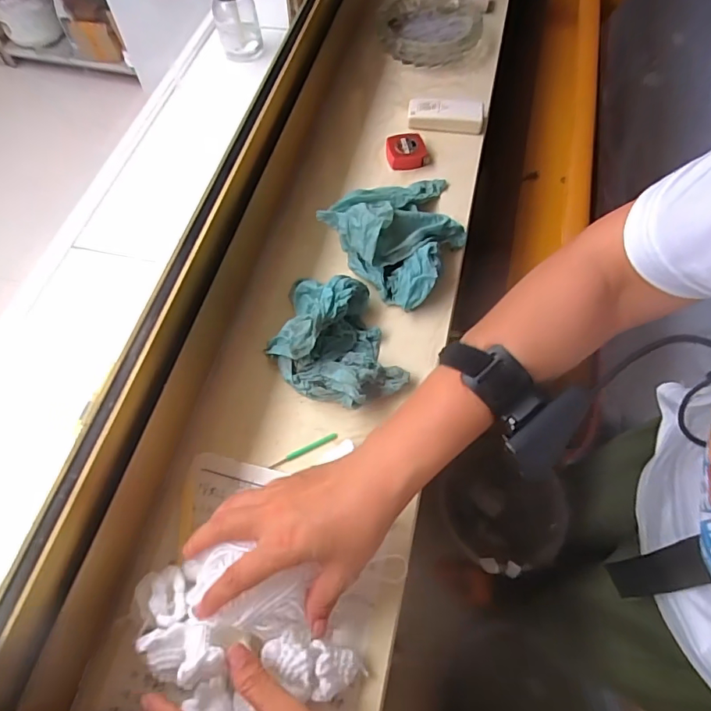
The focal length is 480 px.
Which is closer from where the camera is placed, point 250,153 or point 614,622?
point 250,153

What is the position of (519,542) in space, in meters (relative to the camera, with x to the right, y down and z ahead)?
(0.418, 0.479, 1.266)

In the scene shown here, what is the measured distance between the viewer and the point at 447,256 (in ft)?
1.77

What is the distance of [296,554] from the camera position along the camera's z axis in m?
0.32

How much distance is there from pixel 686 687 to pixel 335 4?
2.940ft

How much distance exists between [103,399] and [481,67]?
709 millimetres

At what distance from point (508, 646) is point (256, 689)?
39.33 inches

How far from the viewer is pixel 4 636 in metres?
0.28

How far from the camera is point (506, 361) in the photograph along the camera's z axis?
0.33 meters

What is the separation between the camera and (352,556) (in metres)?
0.33

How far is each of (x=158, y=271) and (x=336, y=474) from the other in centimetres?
56.2

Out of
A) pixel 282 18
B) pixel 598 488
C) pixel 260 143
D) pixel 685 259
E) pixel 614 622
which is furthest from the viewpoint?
pixel 282 18

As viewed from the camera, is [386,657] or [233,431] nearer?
[386,657]

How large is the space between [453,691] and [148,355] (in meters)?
1.07

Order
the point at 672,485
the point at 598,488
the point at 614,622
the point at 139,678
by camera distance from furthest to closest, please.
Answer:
the point at 598,488, the point at 614,622, the point at 672,485, the point at 139,678

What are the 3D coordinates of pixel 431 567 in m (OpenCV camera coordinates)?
(0.181, 0.505, 1.176)

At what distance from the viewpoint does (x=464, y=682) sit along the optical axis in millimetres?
1076

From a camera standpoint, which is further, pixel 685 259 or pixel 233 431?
pixel 233 431

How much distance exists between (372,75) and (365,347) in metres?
0.53

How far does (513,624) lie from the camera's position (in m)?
1.13

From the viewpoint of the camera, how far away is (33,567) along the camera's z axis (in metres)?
0.30

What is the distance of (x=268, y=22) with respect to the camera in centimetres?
105.5

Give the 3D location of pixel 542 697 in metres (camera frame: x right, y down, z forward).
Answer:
(0.396, 0.729, 1.065)
